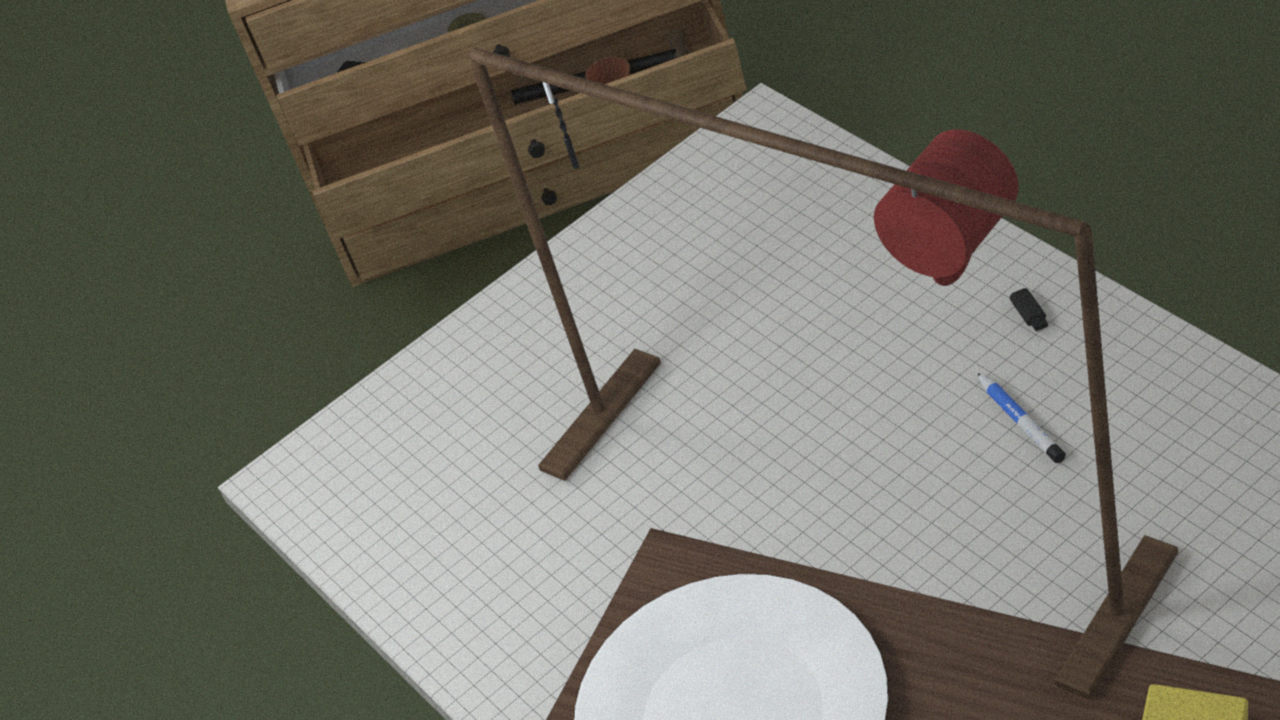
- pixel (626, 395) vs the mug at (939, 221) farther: pixel (626, 395)
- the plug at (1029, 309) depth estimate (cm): 192
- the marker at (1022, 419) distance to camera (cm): 183
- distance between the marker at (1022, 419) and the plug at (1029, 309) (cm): 13
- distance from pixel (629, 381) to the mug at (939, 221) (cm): 57
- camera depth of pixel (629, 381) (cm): 197
